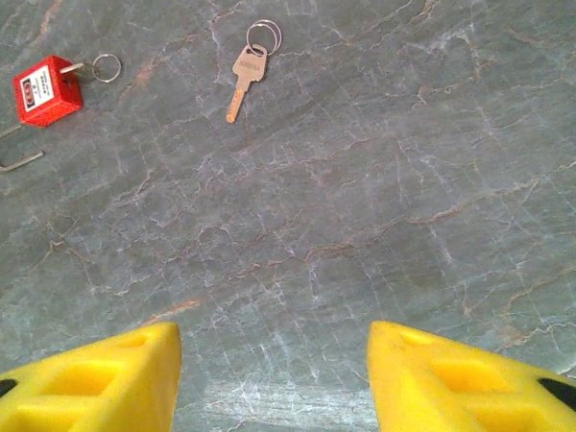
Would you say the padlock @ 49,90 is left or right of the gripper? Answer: left
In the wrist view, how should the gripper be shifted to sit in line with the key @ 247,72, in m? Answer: left 0.017 meters, up 0.039 meters
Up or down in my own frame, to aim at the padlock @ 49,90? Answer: up
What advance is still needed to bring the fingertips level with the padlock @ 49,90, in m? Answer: 0.215 meters
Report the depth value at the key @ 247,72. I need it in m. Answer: 0.245 meters
